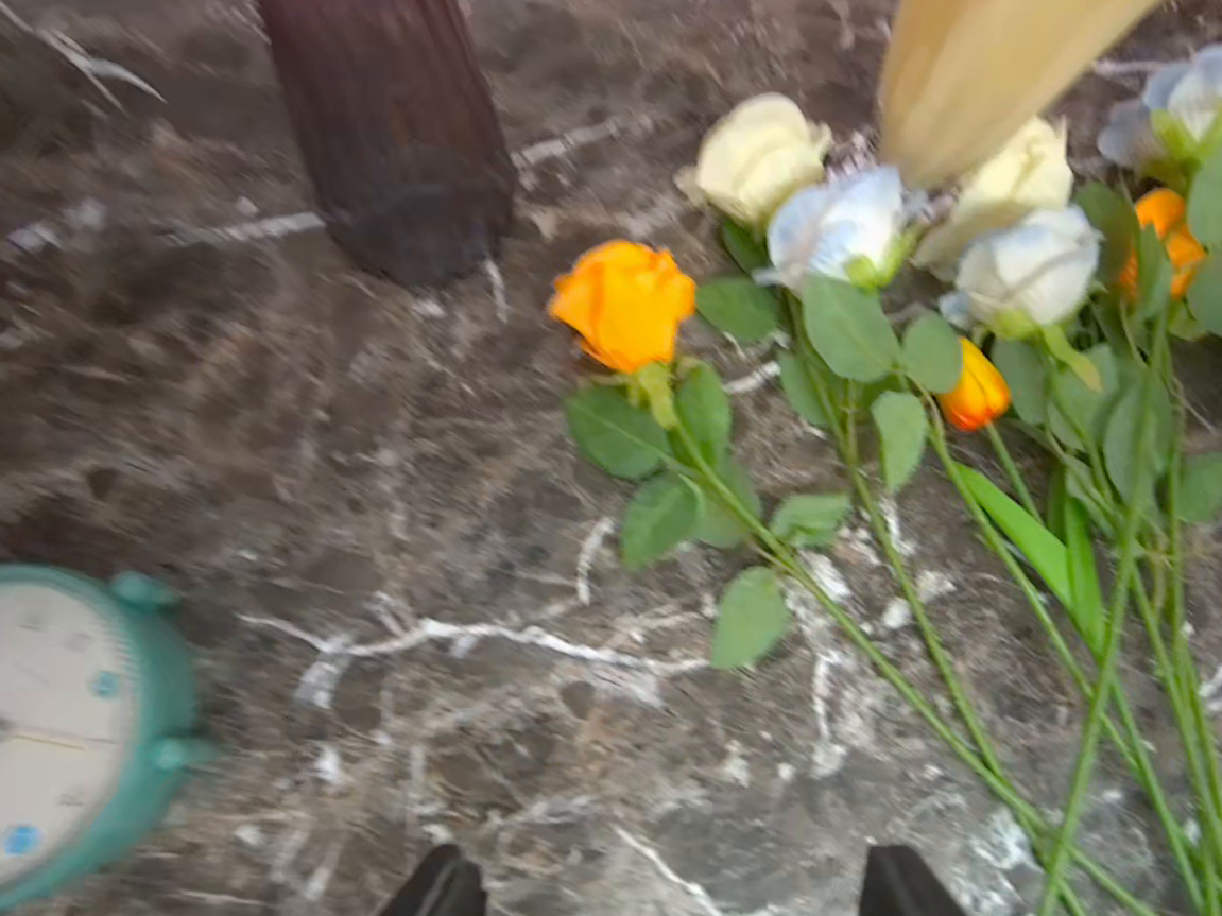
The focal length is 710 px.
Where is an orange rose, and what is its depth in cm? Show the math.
Location: (627, 295)
Edge pixels: (582, 256), (674, 349)
Size in the image = √((674 - 582)² + (349 - 256)²) = 131 px
Real size ≈ 6.1 cm
Depth = focal length × real size / size in the image = 710 × 6.1 / 131 = 33.1 cm
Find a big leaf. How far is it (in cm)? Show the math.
Location: (621, 436)
Edge pixels: (568, 398), (659, 466)
Size in the image = √((659 - 568)² + (466 - 398)²) = 114 px
Real size ≈ 5.9 cm
Depth = focal length × real size / size in the image = 710 × 5.9 / 114 = 36.7 cm
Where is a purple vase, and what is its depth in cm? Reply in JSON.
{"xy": [388, 96], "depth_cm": 27.6}
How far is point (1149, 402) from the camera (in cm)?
37.0
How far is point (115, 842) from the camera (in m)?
0.283
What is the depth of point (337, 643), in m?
0.337
